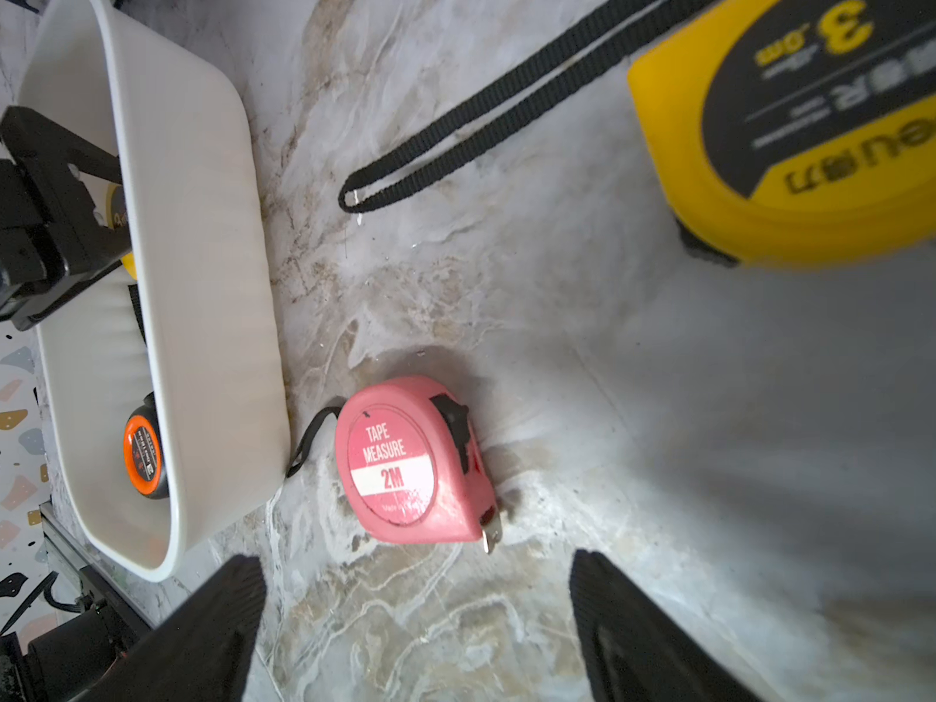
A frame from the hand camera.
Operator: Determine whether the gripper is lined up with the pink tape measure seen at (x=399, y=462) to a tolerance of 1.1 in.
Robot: yep
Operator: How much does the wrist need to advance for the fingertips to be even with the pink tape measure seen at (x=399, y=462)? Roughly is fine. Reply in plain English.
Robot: In the pointing direction, the distance still to close between the jaws and the pink tape measure seen at (x=399, y=462) is 5 cm.
